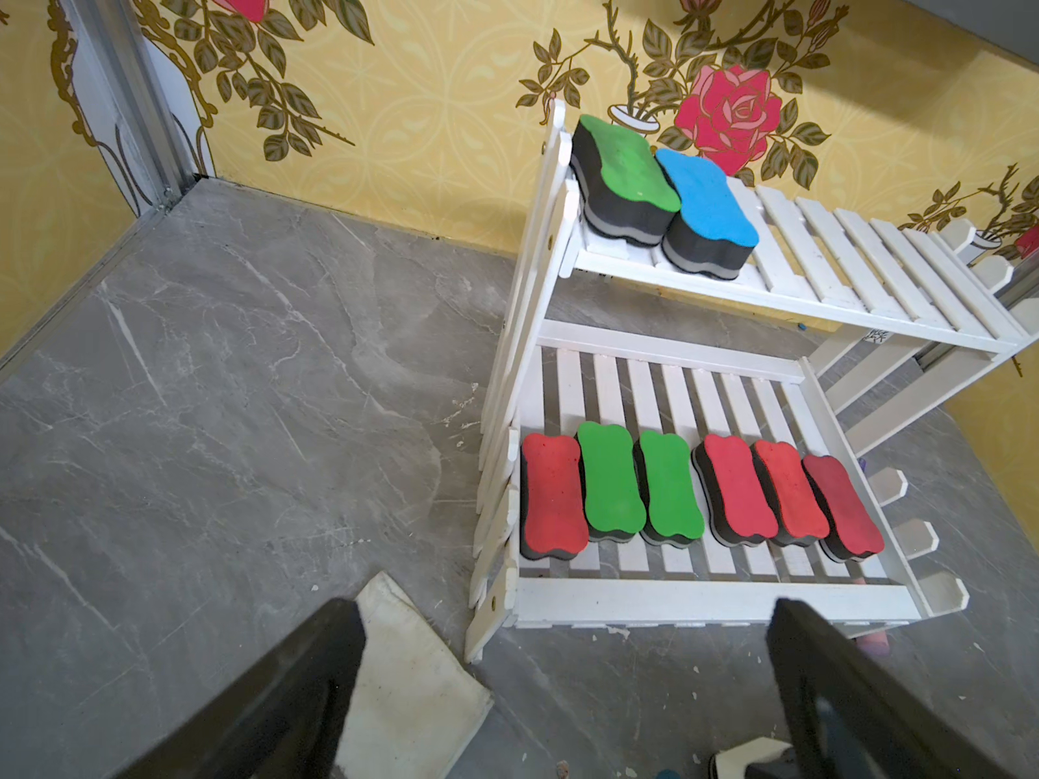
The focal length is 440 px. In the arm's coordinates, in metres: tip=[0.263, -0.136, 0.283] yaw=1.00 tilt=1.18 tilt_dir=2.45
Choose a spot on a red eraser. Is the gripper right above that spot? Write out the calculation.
Red eraser: pixel (856, 533)
Spot straight below the gripper: (451, 717)
Error right in the picture ≈ 0.253 m
Error up in the picture ≈ 0.091 m
Picture right, in the arm's axes = (cos(yaw), sin(yaw)) = (cos(1.00), sin(1.00)) = (0.540, 0.841)
Picture up, in the arm's axes = (-sin(yaw), cos(yaw)) = (-0.841, 0.540)
Move = error right × picture right + error up × picture up = 0.253 × (0.540, 0.841) + 0.091 × (-0.841, 0.540) = (0.060, 0.262) m
New position = tip + move = (0.263, -0.136) + (0.060, 0.262) = (0.323, 0.126) m
Distance to move = √(0.060² + 0.262²) = 0.269 m
Lined up (within 0.02 m)? 0.269 ≥ 0.02, so no
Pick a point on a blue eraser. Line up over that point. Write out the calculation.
Blue eraser: pixel (709, 241)
Spot straight below the gripper: (451, 717)
Error right in the picture ≈ 0.063 m
Error up in the picture ≈ 0.137 m
Picture right, in the arm's axes = (cos(yaw), sin(yaw)) = (cos(1.00), sin(1.00)) = (0.540, 0.841)
Picture up, in the arm's axes = (-sin(yaw), cos(yaw)) = (-0.841, 0.540)
Move = error right × picture right + error up × picture up = 0.063 × (0.540, 0.841) + 0.137 × (-0.841, 0.540) = (-0.081, 0.127) m
New position = tip + move = (0.263, -0.136) + (-0.081, 0.127) = (0.182, -0.009) m
Distance to move = √((-0.081)² + 0.127²) = 0.151 m
Lined up to begin with (within 0.02 m)? 0.151 ≥ 0.02, so no
